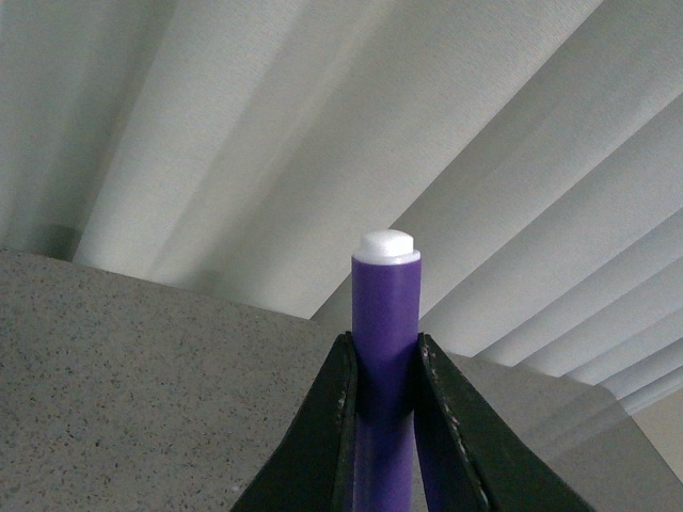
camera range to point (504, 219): 17.1 in
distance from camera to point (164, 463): 11.0 in
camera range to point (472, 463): 2.5 in
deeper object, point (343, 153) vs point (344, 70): point (343, 153)
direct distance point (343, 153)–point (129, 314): 8.5 in
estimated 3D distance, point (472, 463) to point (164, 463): 10.8 in
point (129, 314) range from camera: 13.4 in
